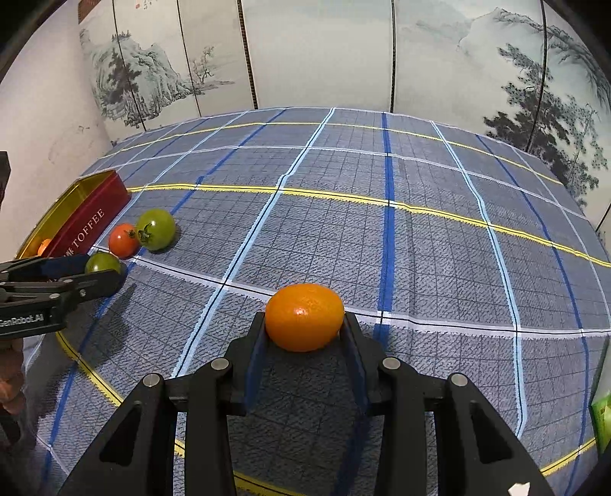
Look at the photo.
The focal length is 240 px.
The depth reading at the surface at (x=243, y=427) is 93 millimeters.
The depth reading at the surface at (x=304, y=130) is 328 millimeters.
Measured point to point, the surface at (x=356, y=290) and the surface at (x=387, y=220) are 72 millimeters apart.
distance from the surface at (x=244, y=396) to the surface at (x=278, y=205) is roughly 166 millimeters
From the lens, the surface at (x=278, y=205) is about 203 millimeters away.
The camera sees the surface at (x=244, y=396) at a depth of 65 millimeters.
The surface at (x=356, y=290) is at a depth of 141 millimeters.
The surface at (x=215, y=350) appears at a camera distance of 122 millimeters.
